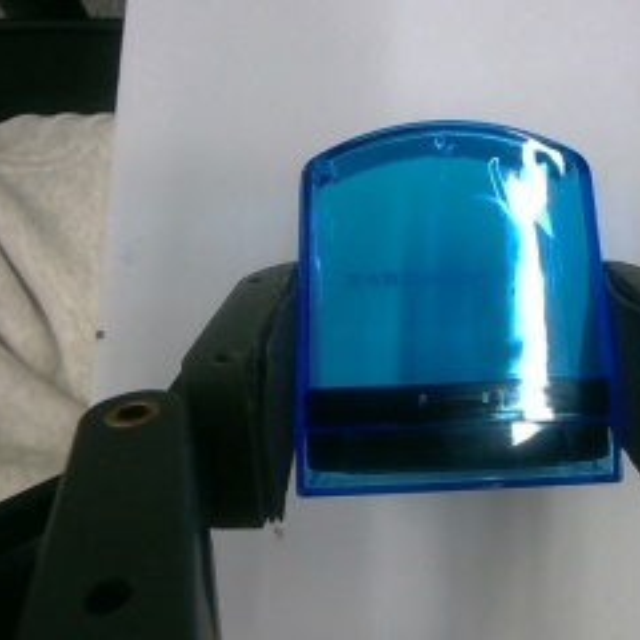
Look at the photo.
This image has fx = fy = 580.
Grasp planning: width of the blue case? Approximately 4.8 cm
Estimate the camera's range to the blue case. Approximately 8.8 cm
